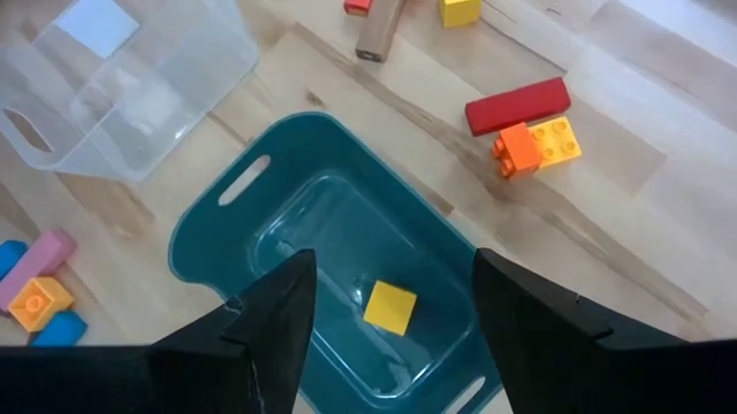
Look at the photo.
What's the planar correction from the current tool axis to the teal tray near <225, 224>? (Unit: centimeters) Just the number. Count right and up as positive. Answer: (-11.5, -5.5)
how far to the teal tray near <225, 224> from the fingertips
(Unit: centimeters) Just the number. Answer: 20.1
